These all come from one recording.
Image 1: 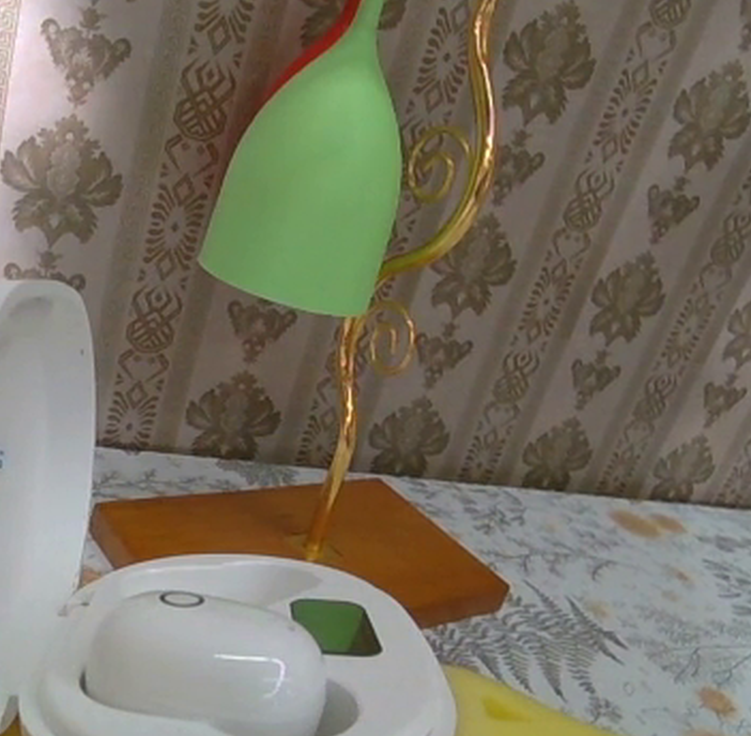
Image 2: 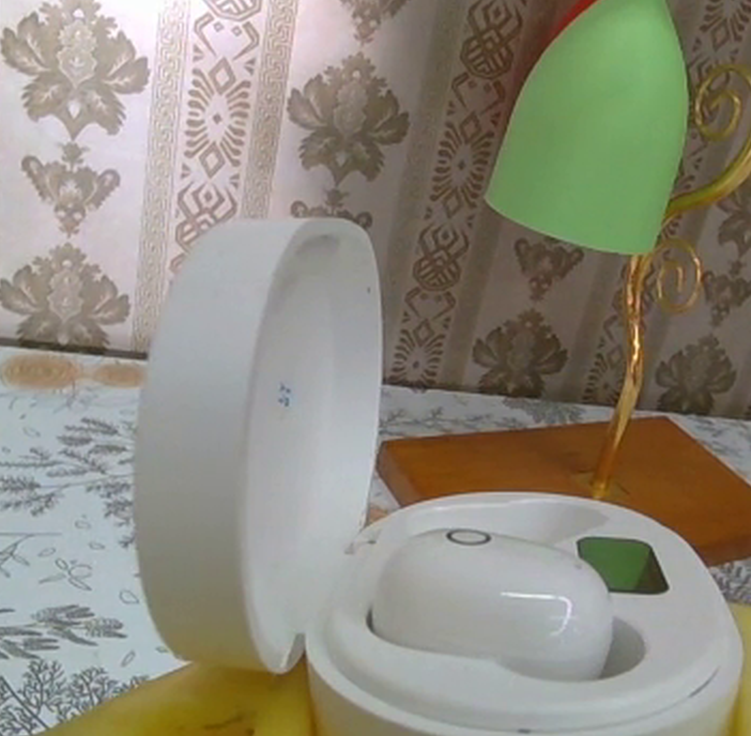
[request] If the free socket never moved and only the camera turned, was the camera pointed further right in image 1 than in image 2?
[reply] yes
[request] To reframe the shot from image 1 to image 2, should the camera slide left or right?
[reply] left
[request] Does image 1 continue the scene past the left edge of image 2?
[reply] no
